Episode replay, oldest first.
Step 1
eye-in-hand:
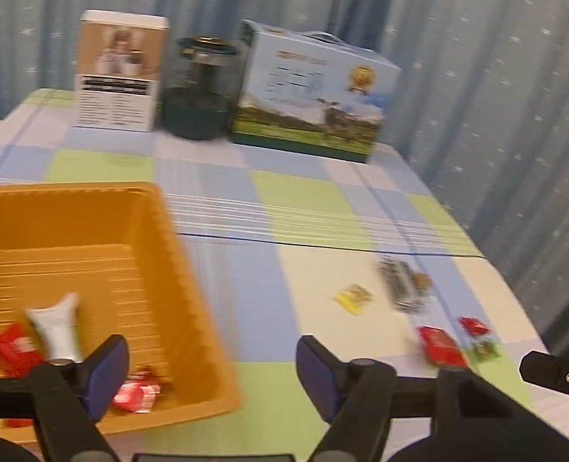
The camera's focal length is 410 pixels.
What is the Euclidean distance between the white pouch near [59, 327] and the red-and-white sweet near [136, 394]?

around 0.085 m

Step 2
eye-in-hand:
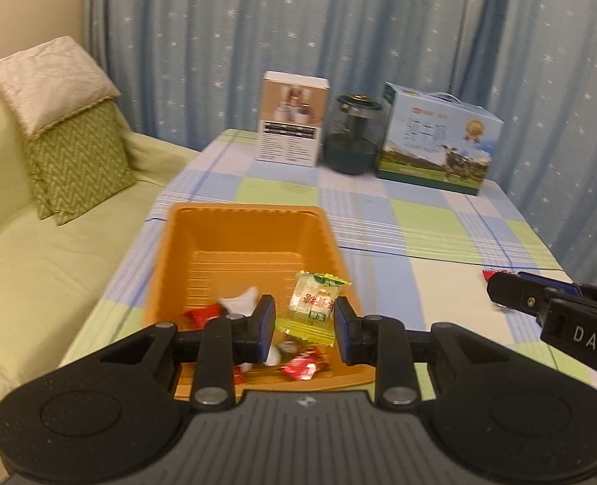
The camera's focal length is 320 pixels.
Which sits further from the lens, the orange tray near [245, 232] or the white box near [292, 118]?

the white box

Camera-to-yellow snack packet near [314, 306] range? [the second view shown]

around 0.153 m

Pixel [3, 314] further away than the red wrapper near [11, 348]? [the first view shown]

yes

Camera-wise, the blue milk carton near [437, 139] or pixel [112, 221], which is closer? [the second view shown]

the blue milk carton near [437, 139]

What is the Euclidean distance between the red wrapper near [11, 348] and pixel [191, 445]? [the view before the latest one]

around 0.159 m

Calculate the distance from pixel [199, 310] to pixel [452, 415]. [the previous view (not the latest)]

around 0.257 m

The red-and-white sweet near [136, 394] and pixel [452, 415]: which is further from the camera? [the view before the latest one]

the red-and-white sweet near [136, 394]

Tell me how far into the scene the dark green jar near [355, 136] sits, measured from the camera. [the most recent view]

around 0.647 m

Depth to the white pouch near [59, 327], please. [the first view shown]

around 0.292 m

